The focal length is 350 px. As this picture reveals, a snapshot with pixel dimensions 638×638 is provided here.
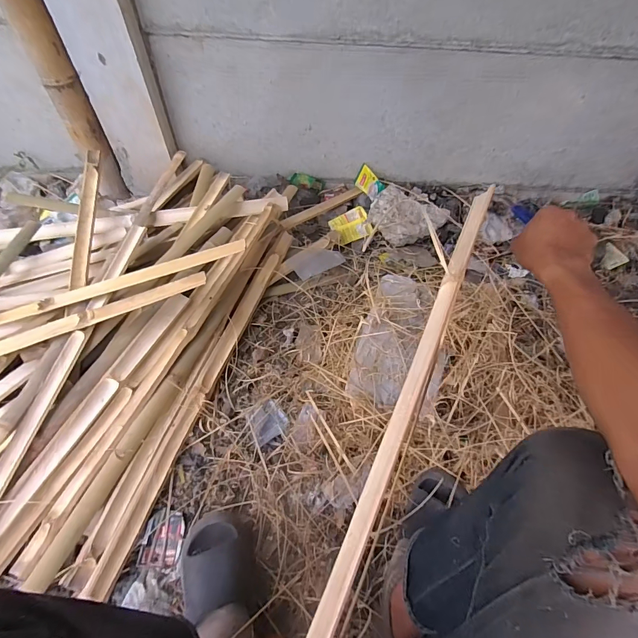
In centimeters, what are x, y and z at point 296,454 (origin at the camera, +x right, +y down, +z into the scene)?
(-4.7, 28.5, 74.1)

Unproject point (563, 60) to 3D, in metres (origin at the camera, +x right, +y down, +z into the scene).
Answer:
(0.619, -0.654, 0.896)

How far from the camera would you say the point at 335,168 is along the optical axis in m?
1.159

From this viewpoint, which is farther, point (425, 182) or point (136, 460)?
point (425, 182)

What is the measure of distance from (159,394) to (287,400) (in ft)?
0.894

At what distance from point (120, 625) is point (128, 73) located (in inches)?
43.31

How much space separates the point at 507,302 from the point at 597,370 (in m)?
0.641

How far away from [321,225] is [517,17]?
0.693 meters

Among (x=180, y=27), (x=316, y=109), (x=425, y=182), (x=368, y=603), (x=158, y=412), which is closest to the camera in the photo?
(x=368, y=603)

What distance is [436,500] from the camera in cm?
67.4

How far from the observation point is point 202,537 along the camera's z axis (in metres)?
0.645

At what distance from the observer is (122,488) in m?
0.680

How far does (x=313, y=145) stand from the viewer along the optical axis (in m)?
1.089

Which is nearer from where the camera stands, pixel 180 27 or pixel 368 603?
pixel 368 603

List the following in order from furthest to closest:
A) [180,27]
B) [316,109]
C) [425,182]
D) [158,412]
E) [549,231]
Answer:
[425,182] > [316,109] > [180,27] > [158,412] > [549,231]

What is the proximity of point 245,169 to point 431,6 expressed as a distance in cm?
64.3

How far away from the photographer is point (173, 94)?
98.2 cm

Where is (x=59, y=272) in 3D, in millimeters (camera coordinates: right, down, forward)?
(-686, -124, 936)

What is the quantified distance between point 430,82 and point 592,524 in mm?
1038

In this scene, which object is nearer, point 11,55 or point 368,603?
point 368,603

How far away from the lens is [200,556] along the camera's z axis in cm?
63.0

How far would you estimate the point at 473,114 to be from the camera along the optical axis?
3.316 feet

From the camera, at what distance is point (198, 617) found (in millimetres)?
580
